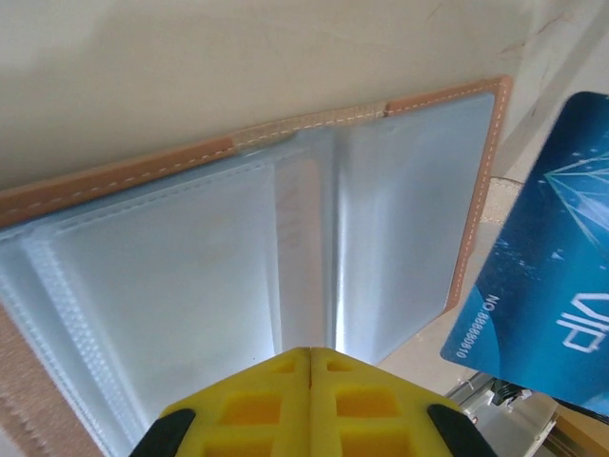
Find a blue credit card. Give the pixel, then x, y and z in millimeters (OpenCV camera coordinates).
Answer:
(542, 276), at (62, 13, 97)

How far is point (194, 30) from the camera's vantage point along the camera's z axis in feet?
0.224

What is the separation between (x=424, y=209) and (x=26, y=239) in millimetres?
105

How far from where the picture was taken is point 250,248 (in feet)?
0.285

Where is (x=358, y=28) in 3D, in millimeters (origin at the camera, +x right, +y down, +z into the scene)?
(13, -47, 88)

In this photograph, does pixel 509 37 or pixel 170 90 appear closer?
pixel 170 90

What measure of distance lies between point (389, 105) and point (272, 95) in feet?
0.123

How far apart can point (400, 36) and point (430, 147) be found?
0.104 feet

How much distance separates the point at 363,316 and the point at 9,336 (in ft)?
0.319

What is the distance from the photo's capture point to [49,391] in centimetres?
7.7

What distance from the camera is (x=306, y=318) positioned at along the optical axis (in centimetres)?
11.2

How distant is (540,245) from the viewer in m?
0.093

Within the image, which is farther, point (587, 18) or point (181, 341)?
point (587, 18)

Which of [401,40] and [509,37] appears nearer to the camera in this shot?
[401,40]

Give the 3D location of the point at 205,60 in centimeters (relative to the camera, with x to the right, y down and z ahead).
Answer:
(-1.9, -3.2, 7.2)

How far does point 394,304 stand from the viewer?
0.137 meters

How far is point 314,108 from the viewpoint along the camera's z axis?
91 millimetres

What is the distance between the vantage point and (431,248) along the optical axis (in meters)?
0.135
